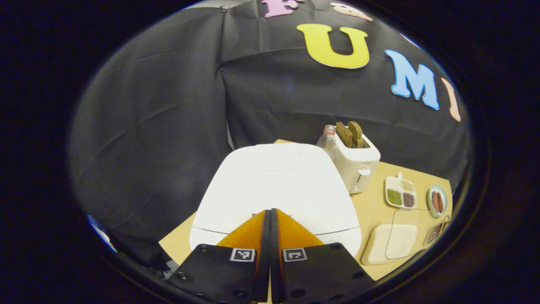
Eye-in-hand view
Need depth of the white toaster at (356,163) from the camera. Estimated at 31.9 cm.
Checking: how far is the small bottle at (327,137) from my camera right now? The depth is 36.8 cm.
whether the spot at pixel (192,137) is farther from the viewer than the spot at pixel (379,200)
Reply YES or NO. YES
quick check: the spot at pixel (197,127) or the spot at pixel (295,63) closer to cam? It looks like the spot at pixel (295,63) is nearer.
